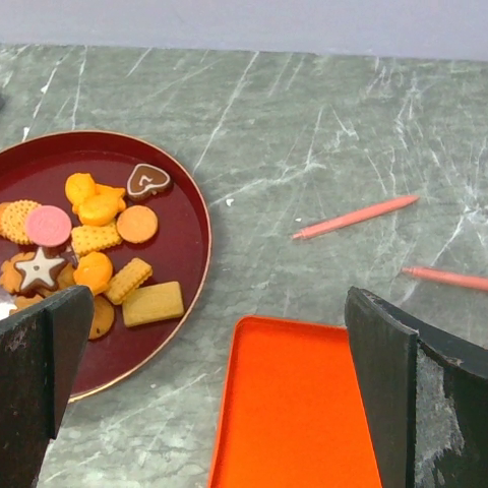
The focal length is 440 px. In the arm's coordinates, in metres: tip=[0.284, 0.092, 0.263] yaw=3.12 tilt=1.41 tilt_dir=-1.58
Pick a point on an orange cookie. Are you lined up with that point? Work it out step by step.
Orange cookie: at (138, 219)
Spot straight below the gripper: (244, 422)
Offset right in the image ≈ -0.106 m
Offset up in the image ≈ 0.193 m
Image right, in the arm's axes = (cos(yaw), sin(yaw)) = (cos(3.12), sin(3.12)) = (-1.000, 0.022)
Image up, in the arm's axes = (-sin(yaw), cos(yaw)) = (-0.022, -1.000)
Move = offset right × image right + offset up × image up = -0.106 × (-1.000, 0.022) + 0.193 × (-0.022, -1.000) = (0.102, -0.195) m
Target = tip + move = (0.284, 0.092) + (0.102, -0.195) = (0.386, -0.103) m
Distance to move = √(0.102² + (-0.195)²) = 0.220 m
Lined up (within 0.02 m)? 0.220 ≥ 0.02, so no
